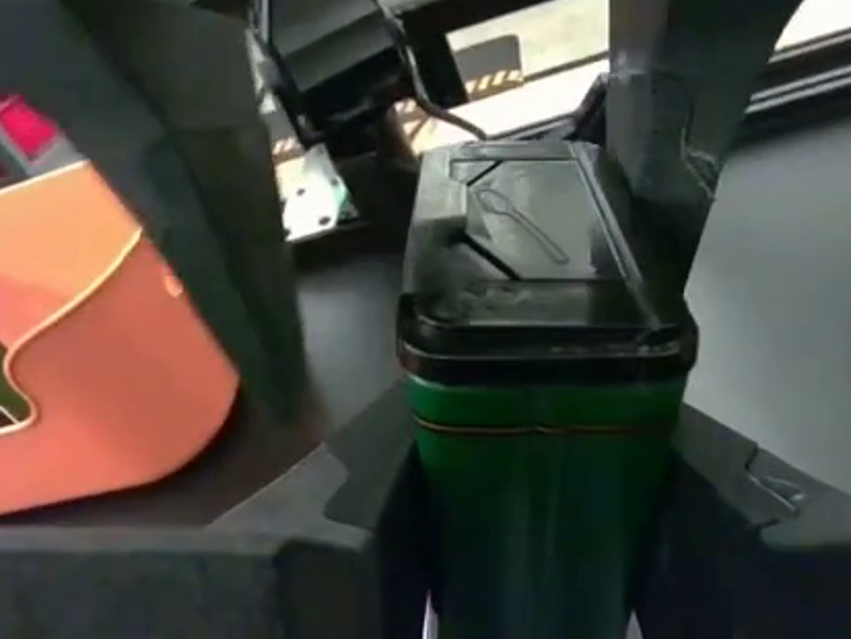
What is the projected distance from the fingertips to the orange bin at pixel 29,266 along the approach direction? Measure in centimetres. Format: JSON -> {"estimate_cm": 31.6}
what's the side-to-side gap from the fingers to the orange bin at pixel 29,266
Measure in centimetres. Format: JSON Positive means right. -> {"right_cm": -29.5}
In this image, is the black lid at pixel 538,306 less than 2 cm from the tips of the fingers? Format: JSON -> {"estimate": false}
